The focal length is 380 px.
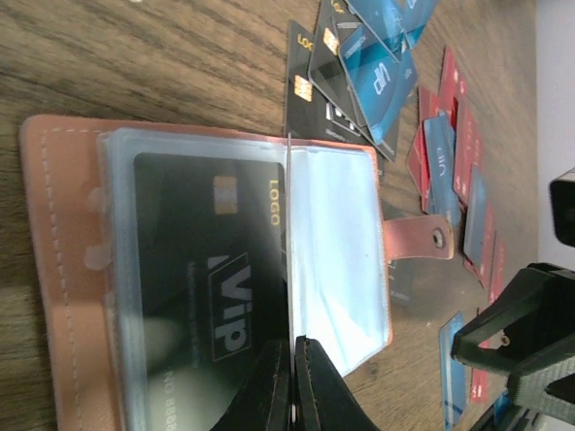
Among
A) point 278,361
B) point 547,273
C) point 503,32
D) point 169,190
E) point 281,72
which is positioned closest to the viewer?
point 278,361

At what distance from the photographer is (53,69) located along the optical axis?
0.294ft

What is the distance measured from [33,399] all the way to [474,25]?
439mm

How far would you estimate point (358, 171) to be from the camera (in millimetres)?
175

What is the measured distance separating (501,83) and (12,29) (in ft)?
1.660

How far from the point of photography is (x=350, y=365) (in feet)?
0.540

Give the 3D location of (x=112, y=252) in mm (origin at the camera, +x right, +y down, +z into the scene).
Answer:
(-42, 9, 92)

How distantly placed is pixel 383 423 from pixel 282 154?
6.54 inches

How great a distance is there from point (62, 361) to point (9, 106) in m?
0.059

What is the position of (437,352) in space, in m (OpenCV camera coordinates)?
(0.110, 0.100, 0.273)

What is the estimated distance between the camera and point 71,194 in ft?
0.294

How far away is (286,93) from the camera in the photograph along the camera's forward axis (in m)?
0.153

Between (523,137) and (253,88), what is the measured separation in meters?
0.557

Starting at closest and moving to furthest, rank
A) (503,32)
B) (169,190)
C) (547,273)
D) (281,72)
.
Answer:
(169,190) < (281,72) < (547,273) < (503,32)

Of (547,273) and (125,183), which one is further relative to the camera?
(547,273)

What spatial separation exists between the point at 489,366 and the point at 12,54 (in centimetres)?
23.5

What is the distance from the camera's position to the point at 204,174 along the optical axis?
0.106 meters

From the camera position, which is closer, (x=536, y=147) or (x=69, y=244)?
(x=69, y=244)

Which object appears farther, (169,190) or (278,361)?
(169,190)

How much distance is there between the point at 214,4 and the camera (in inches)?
5.01

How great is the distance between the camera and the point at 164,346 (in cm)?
9.6

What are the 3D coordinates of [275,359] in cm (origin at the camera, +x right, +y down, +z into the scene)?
(-0.3, 3.0, 7.8)

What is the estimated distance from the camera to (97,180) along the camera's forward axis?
0.094 meters
